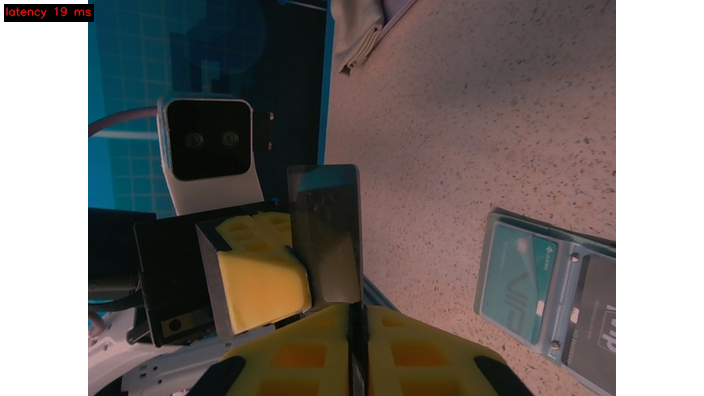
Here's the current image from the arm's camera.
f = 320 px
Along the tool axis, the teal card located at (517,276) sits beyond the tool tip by 14.5 cm.
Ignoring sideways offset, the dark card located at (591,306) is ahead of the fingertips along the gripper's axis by 9.6 cm.
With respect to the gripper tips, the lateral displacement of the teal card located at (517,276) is 13.5 cm right.
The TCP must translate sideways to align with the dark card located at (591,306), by 16.0 cm right.
